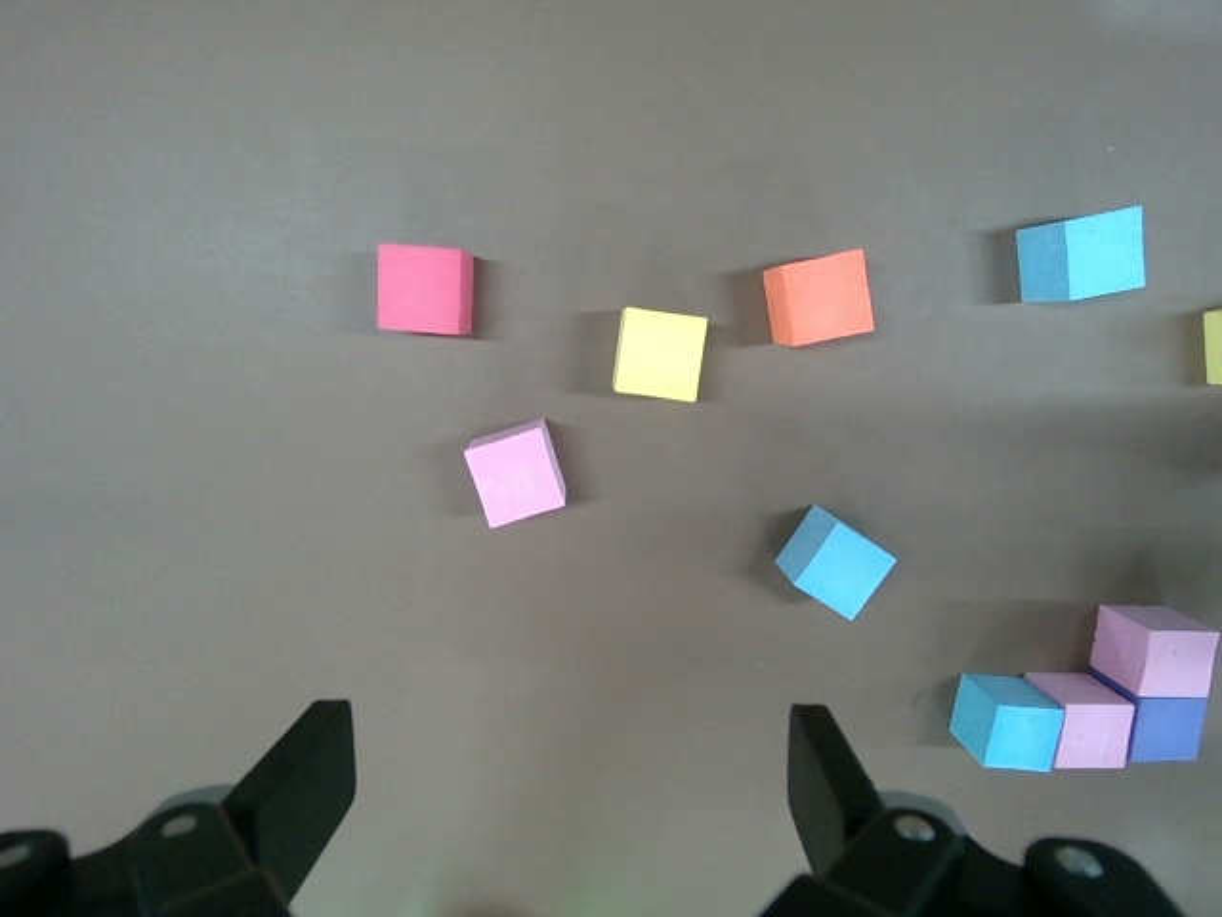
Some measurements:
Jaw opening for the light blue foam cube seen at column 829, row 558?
~7.6 cm
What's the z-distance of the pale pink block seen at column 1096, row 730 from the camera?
~62.8 cm
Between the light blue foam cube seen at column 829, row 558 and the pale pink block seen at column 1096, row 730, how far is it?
~29.2 cm
